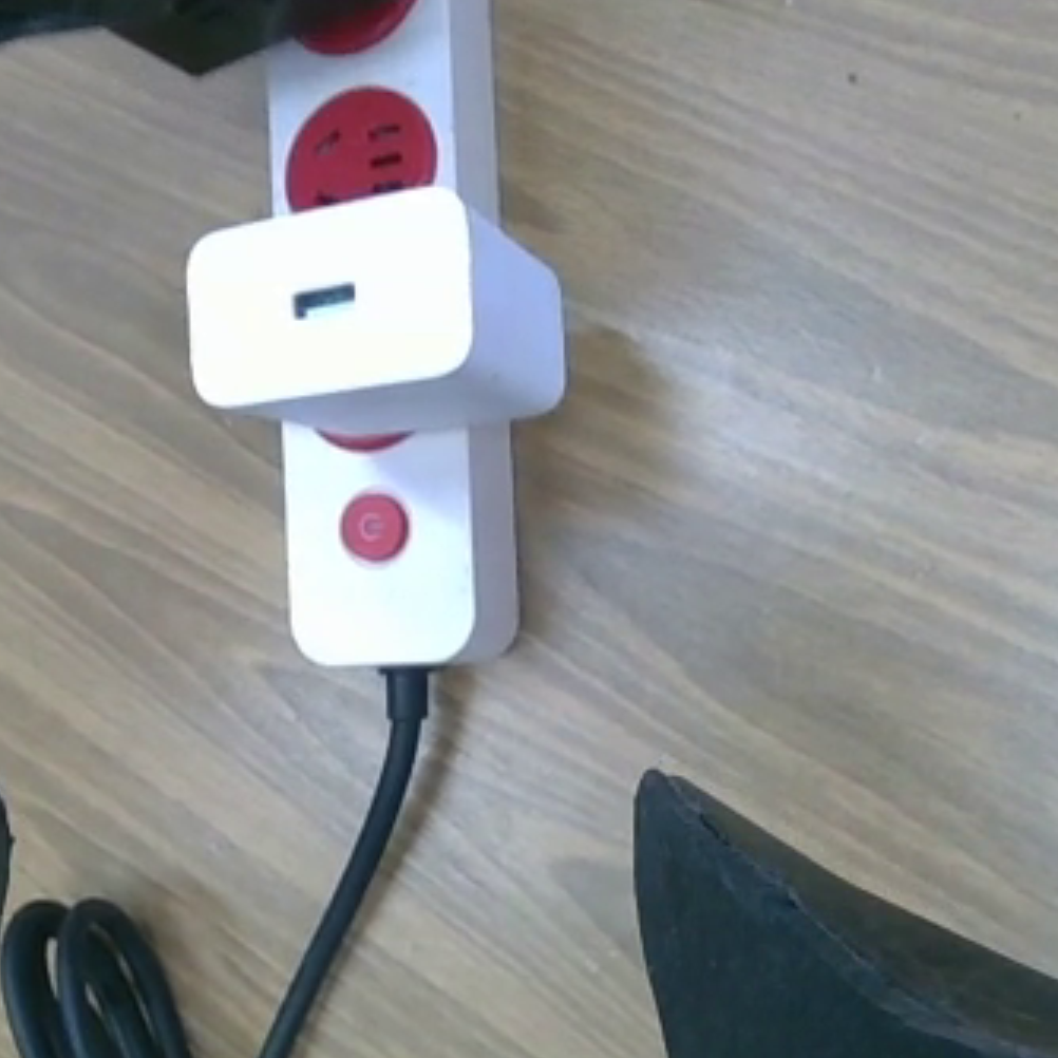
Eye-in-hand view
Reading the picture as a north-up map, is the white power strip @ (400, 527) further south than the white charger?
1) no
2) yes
2)
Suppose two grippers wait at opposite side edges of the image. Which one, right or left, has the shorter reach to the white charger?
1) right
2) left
2)
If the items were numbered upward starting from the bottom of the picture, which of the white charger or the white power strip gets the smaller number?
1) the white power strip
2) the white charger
1)
